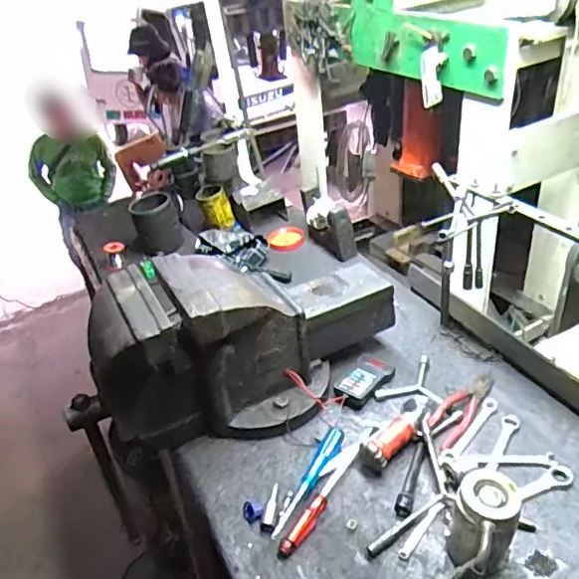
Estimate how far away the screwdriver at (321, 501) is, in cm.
82.5
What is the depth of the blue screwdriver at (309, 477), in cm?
83.1
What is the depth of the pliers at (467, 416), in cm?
92.6
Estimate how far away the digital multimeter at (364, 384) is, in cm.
99.7
